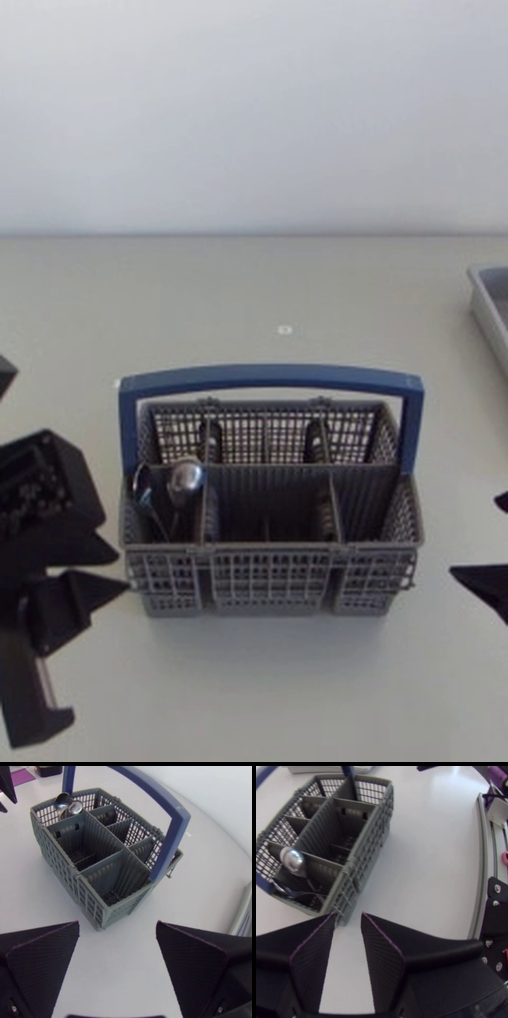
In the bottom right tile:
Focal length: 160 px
quick check: the spoon at pixel (292, 858) or point (384, 1003) closer to cam?
=> point (384, 1003)
what depth is the basket at pixel (334, 830) at
A rough figure will do.
=> 0.25 metres
From the camera's point of view, is point (418, 923) more than 0.19 metres away? (Y/N)
=> Y
From this vantage point, how far off is point (299, 793)? A rough figure will do.
=> 0.21 metres
How far back from the lens is point (356, 860)? A rough figure will do.
=> 0.19 metres
